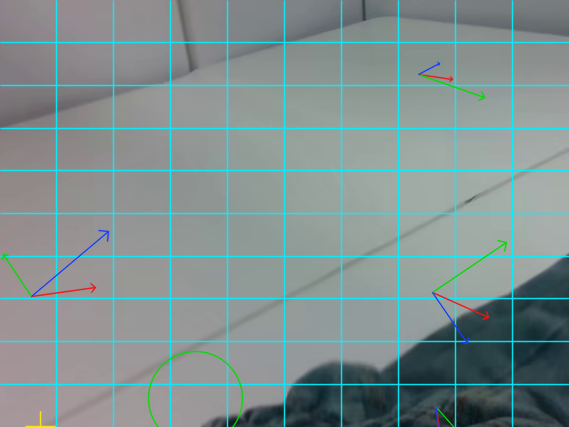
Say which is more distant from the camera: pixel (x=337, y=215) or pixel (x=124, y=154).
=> Pixel (x=124, y=154)
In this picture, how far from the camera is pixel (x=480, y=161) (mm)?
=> 605 mm
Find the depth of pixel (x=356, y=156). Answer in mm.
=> 649 mm
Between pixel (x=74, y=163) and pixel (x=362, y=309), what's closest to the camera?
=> Pixel (x=362, y=309)
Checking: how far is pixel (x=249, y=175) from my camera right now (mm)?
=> 638 mm
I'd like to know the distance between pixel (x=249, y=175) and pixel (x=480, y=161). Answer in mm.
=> 214 mm
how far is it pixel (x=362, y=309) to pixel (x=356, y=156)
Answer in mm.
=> 255 mm
